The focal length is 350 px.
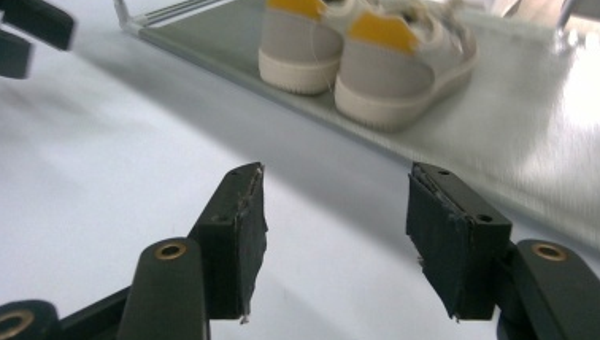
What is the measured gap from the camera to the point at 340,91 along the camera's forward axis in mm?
241

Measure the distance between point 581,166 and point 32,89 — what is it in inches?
15.78

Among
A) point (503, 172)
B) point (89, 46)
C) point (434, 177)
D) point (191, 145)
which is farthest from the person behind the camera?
point (89, 46)

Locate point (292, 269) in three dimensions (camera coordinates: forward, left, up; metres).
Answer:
(0.165, 0.003, -0.047)

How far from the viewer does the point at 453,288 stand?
0.075m

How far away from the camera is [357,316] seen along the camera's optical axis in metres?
0.148

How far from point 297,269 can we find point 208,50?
0.240m

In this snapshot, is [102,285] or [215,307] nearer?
[215,307]

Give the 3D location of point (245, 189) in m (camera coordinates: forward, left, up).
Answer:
(0.085, 0.013, -0.005)

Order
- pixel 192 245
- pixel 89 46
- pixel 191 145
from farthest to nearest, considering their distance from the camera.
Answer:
pixel 89 46 → pixel 191 145 → pixel 192 245

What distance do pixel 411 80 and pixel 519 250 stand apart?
0.168 metres

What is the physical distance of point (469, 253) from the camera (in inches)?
2.78

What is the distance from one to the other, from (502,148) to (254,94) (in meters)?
0.180

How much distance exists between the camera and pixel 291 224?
0.183 metres

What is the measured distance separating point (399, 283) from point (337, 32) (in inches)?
6.58

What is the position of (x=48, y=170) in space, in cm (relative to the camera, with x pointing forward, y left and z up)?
(21.5, 15.5, 0.0)

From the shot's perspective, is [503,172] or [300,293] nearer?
[300,293]

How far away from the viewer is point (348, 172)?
0.209m

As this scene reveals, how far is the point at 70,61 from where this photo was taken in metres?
0.315

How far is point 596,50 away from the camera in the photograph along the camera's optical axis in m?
0.311

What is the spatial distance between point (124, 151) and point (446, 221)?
21.0 cm

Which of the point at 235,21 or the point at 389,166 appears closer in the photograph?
the point at 389,166

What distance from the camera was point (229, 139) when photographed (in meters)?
0.234
